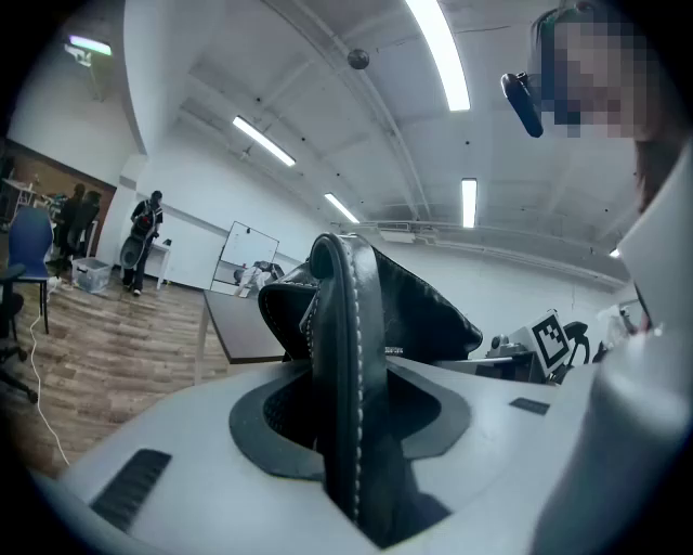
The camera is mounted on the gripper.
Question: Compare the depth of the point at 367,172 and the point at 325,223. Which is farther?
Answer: That's the point at 325,223.

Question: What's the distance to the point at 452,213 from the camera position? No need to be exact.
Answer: 3.3 metres or so.

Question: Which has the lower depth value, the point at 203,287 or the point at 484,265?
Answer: The point at 203,287 sits closer.

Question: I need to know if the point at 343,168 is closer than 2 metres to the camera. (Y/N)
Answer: N

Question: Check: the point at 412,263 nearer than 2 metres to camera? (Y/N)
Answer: N

